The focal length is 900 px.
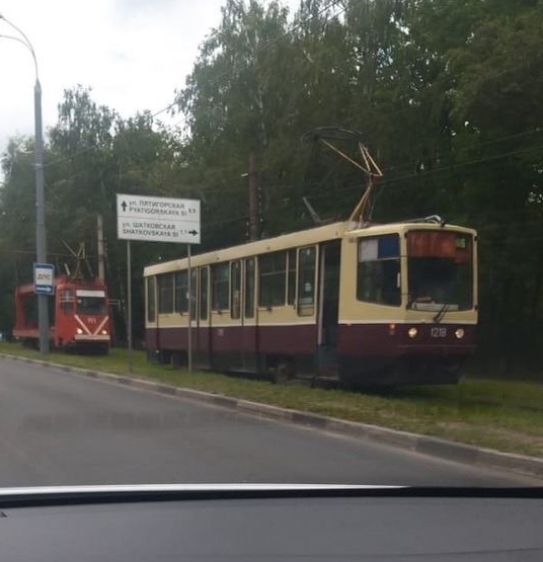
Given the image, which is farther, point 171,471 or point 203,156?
point 203,156

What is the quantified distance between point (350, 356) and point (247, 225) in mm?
21522

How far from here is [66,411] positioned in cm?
1393

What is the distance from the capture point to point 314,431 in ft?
39.8

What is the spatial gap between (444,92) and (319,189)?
6189 mm

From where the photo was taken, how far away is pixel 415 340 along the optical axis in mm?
15332

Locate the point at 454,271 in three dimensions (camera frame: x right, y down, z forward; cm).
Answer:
(326, -16, 1599)

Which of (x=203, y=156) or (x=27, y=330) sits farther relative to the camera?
(x=27, y=330)

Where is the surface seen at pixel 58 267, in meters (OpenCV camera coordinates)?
(-12.89, -0.79, 54.34)

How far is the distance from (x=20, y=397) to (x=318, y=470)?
29.3ft

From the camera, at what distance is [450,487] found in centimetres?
354

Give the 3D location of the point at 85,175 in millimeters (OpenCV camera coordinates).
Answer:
(-10100, -5723, 48928)

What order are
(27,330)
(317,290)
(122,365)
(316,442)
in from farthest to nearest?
1. (27,330)
2. (122,365)
3. (317,290)
4. (316,442)

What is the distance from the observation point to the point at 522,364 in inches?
1135

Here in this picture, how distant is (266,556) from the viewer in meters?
2.58

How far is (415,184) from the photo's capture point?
30.5 meters

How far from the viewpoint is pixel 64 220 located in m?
50.3

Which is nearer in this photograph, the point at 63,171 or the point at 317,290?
the point at 317,290

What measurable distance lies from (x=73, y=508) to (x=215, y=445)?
26.1 ft

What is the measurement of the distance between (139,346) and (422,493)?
4764cm

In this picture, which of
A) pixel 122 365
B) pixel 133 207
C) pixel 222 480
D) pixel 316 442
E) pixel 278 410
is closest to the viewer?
pixel 222 480

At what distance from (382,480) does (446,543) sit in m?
5.10

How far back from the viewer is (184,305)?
2365 centimetres
